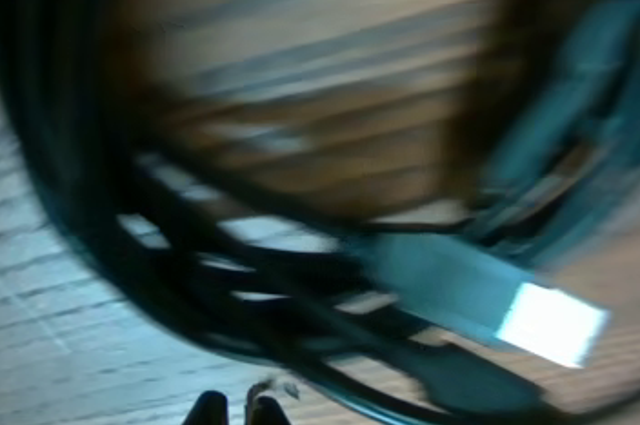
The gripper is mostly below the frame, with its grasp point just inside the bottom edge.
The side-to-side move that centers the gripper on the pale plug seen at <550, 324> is 5.7 centimetres to the right.
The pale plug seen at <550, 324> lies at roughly 10.9 centimetres from the camera.
